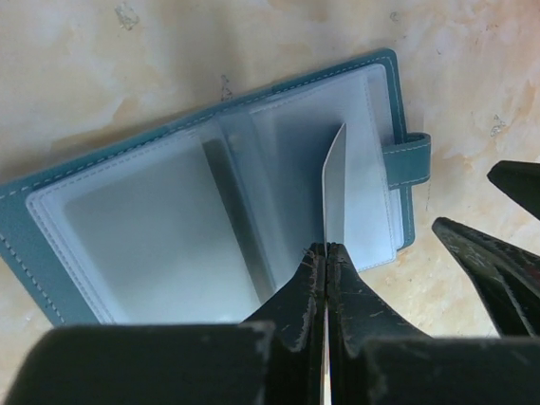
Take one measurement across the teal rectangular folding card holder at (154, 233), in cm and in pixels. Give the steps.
Physical size ≈ 16.6 cm
Opposite edges: (25, 287), (429, 139)
Size in the image = sqrt((429 - 25)^2 + (287 - 139)^2) = 430 px
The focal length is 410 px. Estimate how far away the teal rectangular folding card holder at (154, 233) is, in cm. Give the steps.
Distance from the camera = focal length * physical size / size in the image = 410 * 16.6 / 430 = 15.8 cm
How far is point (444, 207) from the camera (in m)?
0.232
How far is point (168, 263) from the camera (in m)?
0.152
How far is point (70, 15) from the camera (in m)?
0.118
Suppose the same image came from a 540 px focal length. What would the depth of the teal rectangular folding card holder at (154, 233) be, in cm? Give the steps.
Distance from the camera = focal length * physical size / size in the image = 540 * 16.6 / 430 = 20.8 cm
